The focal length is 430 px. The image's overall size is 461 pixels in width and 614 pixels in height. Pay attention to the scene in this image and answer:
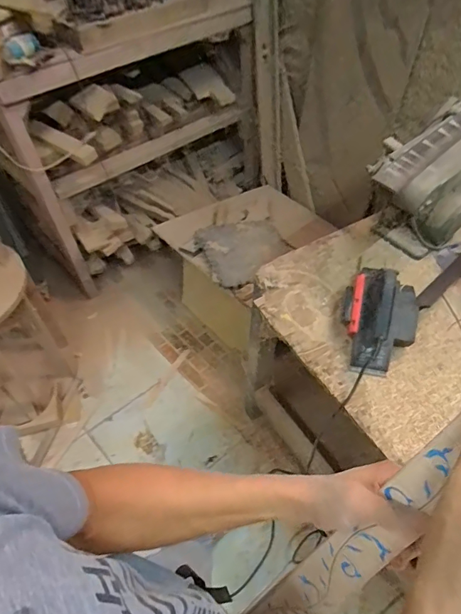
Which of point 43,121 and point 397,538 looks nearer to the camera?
point 397,538

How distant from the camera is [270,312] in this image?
0.973 meters

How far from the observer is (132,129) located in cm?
162.5

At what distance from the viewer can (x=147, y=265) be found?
196.5cm

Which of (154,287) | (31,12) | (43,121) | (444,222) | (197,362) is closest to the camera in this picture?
(444,222)

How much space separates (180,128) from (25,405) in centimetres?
116.5

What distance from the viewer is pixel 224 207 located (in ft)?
5.913

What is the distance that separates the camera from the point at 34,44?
1.240 meters

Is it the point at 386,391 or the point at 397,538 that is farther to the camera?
the point at 386,391

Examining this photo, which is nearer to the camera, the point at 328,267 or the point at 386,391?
the point at 386,391

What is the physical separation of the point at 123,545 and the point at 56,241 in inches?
61.66

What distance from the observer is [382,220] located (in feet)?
3.628

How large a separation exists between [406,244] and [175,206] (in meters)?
1.054

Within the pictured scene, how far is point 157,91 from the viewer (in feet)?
5.764

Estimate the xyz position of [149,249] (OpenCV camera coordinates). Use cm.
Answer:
(-34.6, -24.3, 196.9)

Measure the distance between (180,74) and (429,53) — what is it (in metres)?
0.880

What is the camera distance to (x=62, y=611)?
20.7 centimetres

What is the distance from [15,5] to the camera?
3.746 feet

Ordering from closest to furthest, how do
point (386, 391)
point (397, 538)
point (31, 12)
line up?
point (397, 538) → point (386, 391) → point (31, 12)

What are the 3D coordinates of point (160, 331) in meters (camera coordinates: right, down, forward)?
(-0.277, 0.107, 1.786)

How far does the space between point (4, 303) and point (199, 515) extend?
3.545 ft

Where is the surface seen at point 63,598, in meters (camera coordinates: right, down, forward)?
(-0.086, 0.151, 0.214)

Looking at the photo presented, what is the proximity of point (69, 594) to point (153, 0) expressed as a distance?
163.7cm
